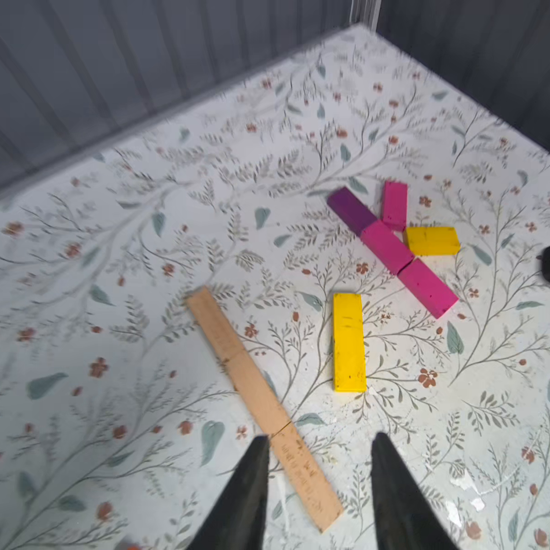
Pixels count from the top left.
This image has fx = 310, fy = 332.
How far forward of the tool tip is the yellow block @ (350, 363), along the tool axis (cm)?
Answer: 16 cm
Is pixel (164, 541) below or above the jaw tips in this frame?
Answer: Below
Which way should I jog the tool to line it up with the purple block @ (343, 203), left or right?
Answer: Right
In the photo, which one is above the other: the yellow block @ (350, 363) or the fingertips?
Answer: The yellow block @ (350, 363)
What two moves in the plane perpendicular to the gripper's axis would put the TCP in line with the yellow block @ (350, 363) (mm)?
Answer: Right 30 mm / down 113 mm
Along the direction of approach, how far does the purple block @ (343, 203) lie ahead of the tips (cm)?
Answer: 30 cm
